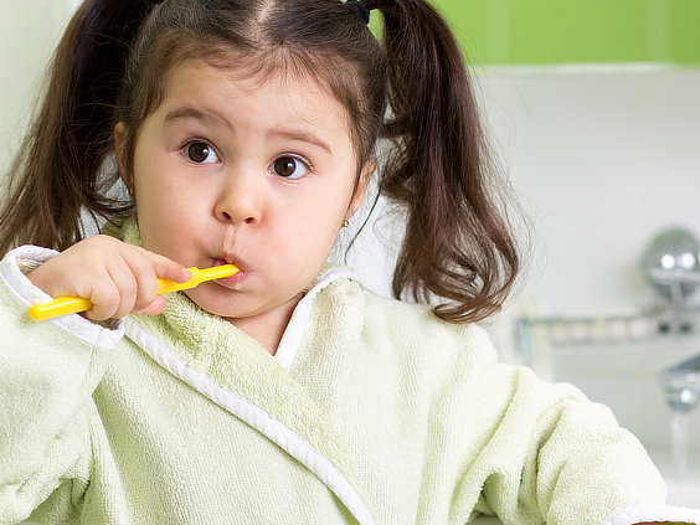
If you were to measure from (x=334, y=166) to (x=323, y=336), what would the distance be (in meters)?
0.11

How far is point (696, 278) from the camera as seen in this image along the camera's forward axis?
118 centimetres

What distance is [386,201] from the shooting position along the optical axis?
40.1 inches

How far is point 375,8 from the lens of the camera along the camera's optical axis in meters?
0.93

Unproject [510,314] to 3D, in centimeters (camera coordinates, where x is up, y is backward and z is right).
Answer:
(-5, -121, 15)

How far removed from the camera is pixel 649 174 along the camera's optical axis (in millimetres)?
1256

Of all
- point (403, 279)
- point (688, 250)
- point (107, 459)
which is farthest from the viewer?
point (688, 250)

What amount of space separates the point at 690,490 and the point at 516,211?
0.30m

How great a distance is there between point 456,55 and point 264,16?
0.18m

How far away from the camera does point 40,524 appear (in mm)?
795

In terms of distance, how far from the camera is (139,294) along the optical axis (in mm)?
692

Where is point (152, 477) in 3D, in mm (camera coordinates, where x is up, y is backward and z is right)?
(-127, -759, -117)

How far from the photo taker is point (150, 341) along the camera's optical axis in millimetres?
785

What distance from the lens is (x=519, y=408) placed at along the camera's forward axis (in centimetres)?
86

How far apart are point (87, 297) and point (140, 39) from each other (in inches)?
9.0

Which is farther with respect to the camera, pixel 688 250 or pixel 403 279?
pixel 688 250

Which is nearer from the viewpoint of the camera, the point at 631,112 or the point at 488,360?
the point at 488,360

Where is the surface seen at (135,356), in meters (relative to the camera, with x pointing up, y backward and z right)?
(-0.06, -0.79, -0.13)

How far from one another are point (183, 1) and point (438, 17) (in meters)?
0.19

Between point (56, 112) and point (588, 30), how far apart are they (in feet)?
1.83

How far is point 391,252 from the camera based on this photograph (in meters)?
1.10

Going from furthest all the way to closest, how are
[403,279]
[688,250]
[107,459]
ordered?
[688,250] → [403,279] → [107,459]
